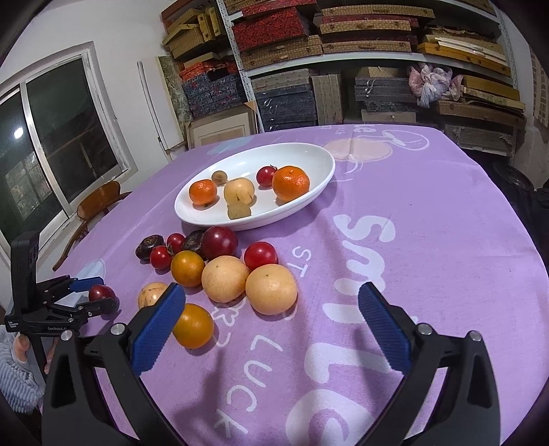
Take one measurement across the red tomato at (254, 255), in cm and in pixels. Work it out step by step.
Physical size ≈ 3.1 cm
Opposite edges: (243, 258), (275, 250)
Size in pixels = √((275 − 243)² + (258 − 250)²) = 33 px
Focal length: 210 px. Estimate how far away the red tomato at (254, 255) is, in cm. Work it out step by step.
Depth = focal length × physical size / size in pixels = 210 × 3.1 / 33 = 19.7 cm
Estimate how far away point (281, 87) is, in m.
1.154
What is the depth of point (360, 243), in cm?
20.6
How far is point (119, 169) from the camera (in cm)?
120.9
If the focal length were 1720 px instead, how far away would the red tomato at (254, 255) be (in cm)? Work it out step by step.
Depth = focal length × physical size / size in pixels = 1720 × 3.1 / 33 = 161.6 cm
